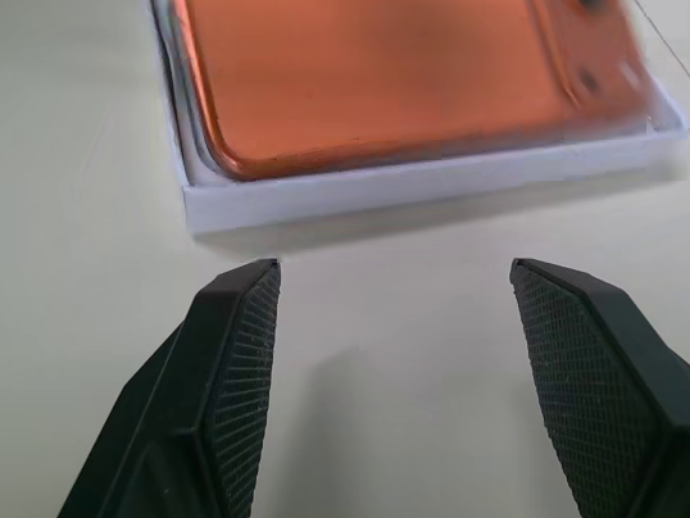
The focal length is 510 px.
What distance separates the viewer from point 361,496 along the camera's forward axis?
111mm

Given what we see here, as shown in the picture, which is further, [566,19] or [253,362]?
[566,19]

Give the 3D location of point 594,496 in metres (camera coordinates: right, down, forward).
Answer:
(0.035, 0.033, 0.070)

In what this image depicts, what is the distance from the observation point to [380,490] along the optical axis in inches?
4.41

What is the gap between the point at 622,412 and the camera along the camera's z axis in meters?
0.063

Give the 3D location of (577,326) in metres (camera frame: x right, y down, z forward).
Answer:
(0.034, 0.010, 0.074)

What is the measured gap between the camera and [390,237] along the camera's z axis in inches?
6.31

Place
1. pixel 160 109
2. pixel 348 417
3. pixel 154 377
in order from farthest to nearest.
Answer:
pixel 160 109
pixel 348 417
pixel 154 377

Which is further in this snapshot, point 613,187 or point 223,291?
point 613,187

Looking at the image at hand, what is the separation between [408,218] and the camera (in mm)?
166

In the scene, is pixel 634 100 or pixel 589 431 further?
pixel 634 100

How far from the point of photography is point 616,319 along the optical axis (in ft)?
0.227

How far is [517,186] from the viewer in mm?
184

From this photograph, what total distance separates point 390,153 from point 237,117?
0.158 ft

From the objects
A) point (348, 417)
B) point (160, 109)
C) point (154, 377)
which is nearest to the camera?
point (154, 377)

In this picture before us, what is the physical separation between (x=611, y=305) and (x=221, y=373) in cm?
5.5

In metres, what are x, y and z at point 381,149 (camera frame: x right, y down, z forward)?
(0.012, -0.035, 0.158)

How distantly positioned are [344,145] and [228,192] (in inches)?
1.50

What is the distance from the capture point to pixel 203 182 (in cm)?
15.1

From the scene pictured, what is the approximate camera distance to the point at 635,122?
198mm

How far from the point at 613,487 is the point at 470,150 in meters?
0.127

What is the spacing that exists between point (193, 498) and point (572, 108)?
0.183m
